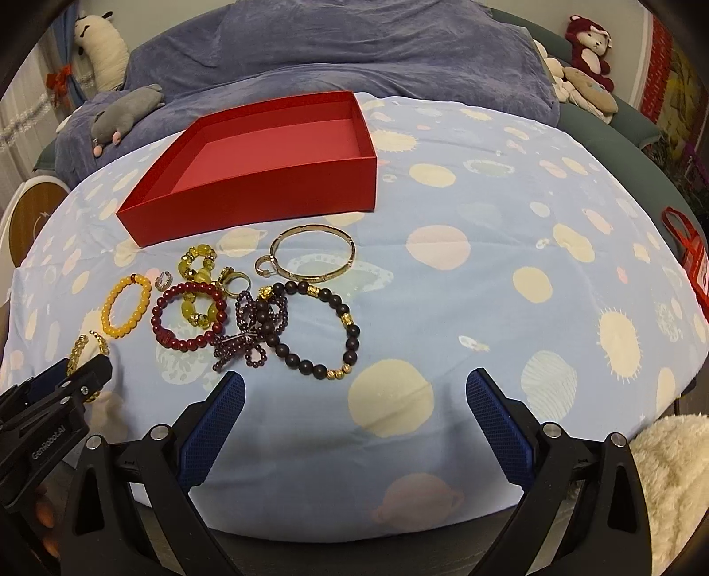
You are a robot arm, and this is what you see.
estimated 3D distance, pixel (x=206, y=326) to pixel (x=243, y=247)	7.0 cm.
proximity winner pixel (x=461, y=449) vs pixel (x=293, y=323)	Pixel (x=461, y=449).
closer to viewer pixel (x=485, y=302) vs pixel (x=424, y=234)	Pixel (x=485, y=302).
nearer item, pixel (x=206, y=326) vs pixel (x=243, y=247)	Pixel (x=206, y=326).
